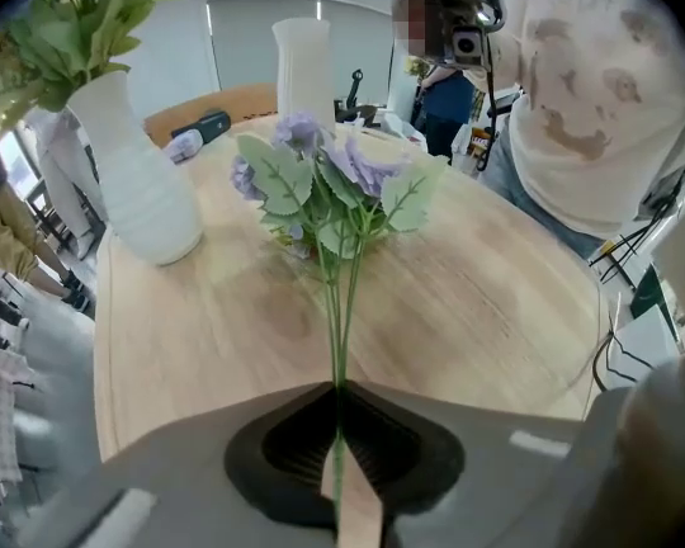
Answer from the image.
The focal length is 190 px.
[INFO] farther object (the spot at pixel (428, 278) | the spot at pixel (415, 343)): The spot at pixel (428, 278)
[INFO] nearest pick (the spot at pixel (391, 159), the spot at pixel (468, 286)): The spot at pixel (468, 286)
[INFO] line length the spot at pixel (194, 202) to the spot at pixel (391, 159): 15.1 in
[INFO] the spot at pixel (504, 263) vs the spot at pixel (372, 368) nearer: The spot at pixel (372, 368)
